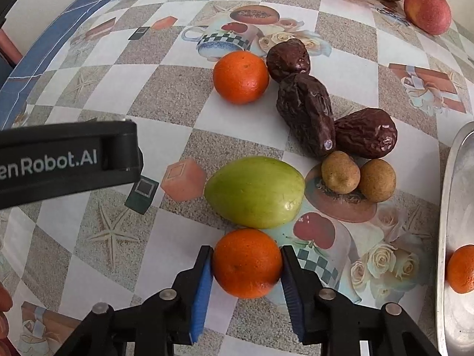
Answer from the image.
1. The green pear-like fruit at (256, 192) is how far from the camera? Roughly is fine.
Approximately 11 cm.
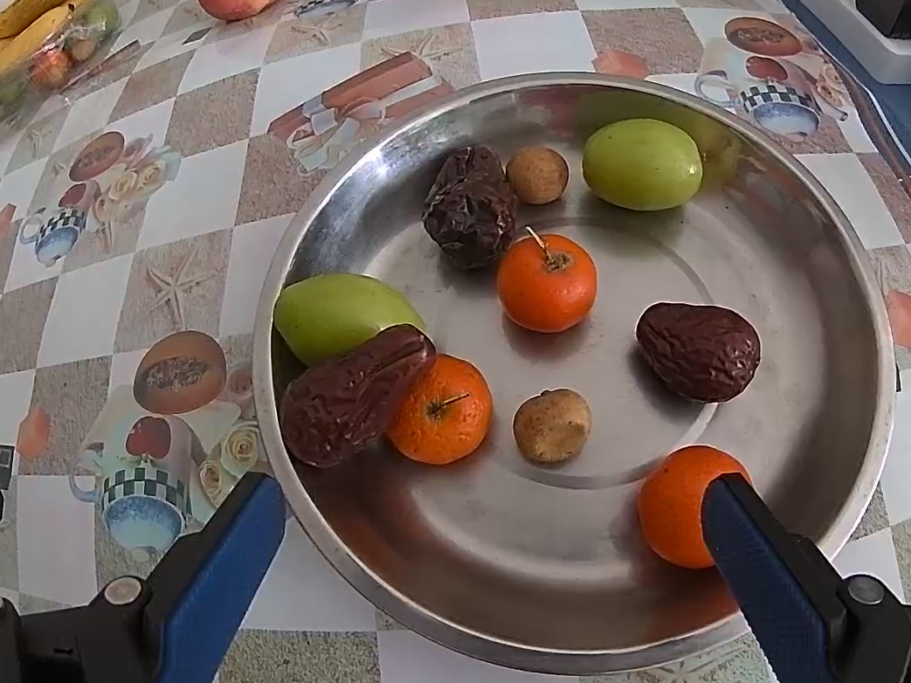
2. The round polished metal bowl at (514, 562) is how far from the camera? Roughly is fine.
Approximately 17 cm.
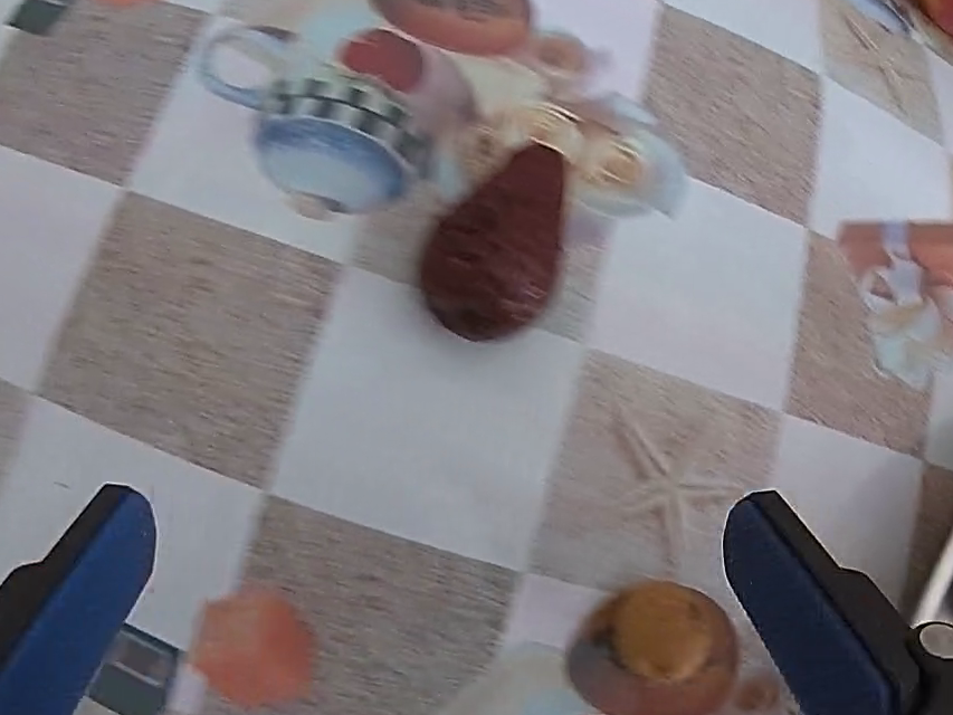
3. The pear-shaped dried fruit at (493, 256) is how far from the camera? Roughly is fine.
Approximately 15 cm.
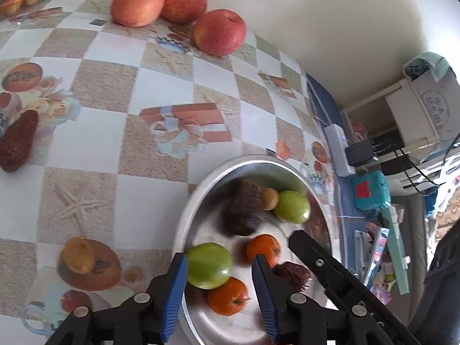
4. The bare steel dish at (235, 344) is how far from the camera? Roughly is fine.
Approximately 18 cm.
